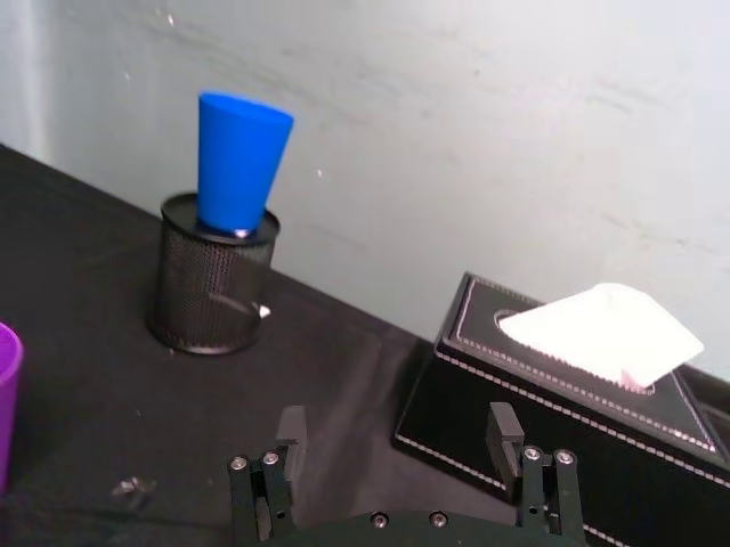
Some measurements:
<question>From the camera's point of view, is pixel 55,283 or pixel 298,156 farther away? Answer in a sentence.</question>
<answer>In this photo, of pixel 298,156 and pixel 55,283, the more distant one is pixel 298,156.</answer>
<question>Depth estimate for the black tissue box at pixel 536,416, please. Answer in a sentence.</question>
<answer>Relative to the camera, the black tissue box at pixel 536,416 sits at a depth of 26.5 centimetres.</answer>
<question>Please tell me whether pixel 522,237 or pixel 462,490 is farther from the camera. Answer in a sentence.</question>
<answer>Seen from the camera, of pixel 522,237 and pixel 462,490 the further one is pixel 522,237.</answer>
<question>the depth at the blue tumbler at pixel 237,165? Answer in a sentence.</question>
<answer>The distance from the camera to the blue tumbler at pixel 237,165 is 28.6 centimetres.</answer>
